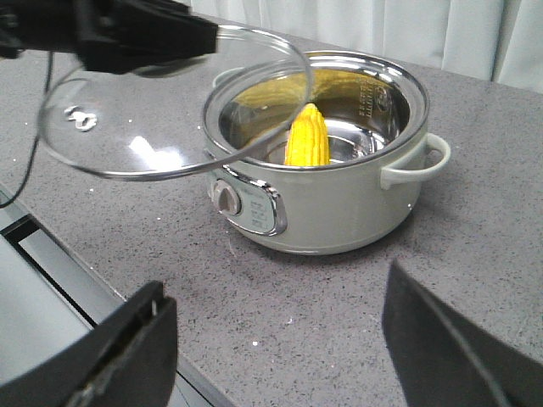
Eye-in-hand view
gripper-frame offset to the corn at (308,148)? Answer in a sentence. It's 37 mm right, 42 mm down and 341 mm forward in the gripper's frame.
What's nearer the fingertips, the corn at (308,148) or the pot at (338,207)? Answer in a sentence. The pot sits closer.
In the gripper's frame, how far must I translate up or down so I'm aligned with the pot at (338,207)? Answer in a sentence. The up/down move of the end effector in its own frame that lines it up with the pot at (338,207) is 77 mm down.
